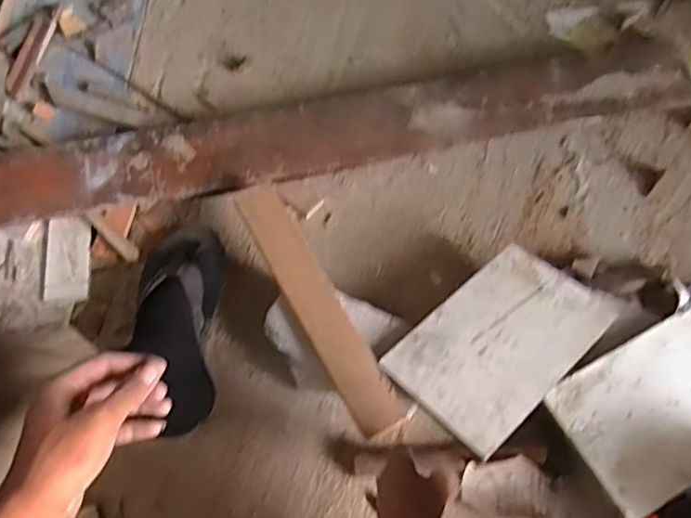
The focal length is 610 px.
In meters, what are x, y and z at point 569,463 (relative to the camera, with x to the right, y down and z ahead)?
(0.251, 0.231, 0.705)

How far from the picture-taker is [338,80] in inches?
38.24

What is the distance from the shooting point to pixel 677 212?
34.76 inches

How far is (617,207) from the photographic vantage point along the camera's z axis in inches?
35.02

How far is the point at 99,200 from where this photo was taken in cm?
79.8

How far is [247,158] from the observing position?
32.75 inches

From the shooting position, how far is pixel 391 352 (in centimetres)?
69.4

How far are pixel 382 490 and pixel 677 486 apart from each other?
1.033 feet

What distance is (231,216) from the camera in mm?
844

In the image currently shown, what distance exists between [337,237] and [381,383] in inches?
9.66

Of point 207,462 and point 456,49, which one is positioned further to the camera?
point 456,49

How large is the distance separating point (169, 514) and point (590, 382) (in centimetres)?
49.5

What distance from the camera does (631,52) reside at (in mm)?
983

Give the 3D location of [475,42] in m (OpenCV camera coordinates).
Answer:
(0.208, -0.348, 0.992)

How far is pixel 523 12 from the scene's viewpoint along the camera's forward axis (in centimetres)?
104.7

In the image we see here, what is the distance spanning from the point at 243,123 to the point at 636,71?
0.596 meters

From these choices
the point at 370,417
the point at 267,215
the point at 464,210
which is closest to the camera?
the point at 370,417

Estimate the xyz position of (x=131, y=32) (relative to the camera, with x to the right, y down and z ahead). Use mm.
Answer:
(-354, -376, 982)

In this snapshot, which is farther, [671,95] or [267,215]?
[671,95]

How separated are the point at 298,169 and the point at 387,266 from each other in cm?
18.2

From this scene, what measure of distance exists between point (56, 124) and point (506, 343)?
0.708 metres

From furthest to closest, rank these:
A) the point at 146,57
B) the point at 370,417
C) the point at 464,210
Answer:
the point at 146,57, the point at 464,210, the point at 370,417

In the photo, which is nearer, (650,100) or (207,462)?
(207,462)
